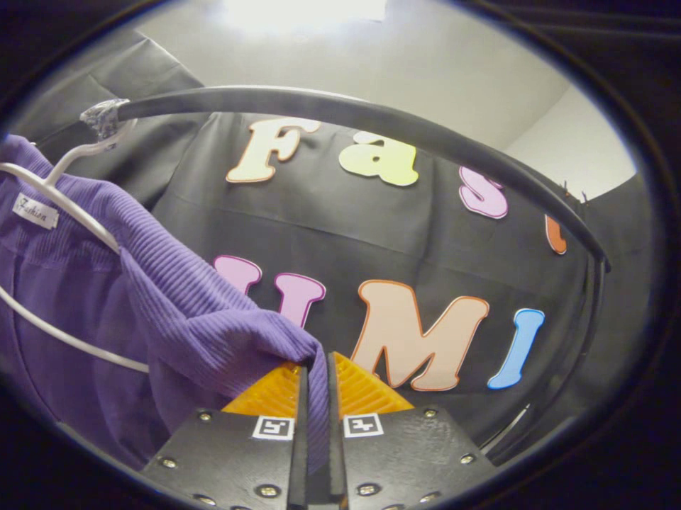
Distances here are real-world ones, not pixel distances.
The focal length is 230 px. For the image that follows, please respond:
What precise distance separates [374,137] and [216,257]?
62.7 centimetres

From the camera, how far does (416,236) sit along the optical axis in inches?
20.25

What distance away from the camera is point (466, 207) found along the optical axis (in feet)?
1.88

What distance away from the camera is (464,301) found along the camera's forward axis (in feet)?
1.55

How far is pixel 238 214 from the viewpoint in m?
0.52

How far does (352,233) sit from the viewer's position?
50.4 cm

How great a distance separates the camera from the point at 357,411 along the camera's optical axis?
0.07m

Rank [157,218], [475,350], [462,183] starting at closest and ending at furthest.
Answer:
[475,350] → [157,218] → [462,183]

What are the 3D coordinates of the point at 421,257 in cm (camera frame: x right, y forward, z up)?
(18.8, 49.8, -0.6)

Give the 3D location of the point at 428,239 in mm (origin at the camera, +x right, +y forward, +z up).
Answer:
(212, 517, 44)

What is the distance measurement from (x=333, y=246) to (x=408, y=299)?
207mm

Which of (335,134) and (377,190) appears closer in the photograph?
(377,190)

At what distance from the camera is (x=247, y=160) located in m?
0.59

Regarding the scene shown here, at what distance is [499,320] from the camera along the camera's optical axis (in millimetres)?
467

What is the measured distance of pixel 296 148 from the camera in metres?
0.61

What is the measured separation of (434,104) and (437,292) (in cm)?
95.1

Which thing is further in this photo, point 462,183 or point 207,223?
point 462,183

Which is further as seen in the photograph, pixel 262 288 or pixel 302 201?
pixel 302 201

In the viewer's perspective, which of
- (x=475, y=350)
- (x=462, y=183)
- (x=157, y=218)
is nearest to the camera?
(x=475, y=350)

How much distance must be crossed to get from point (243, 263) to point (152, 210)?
1.268 feet

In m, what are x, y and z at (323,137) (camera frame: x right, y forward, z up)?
(-0.045, 0.631, 0.424)

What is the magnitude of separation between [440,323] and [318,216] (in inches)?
15.63

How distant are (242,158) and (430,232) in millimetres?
598
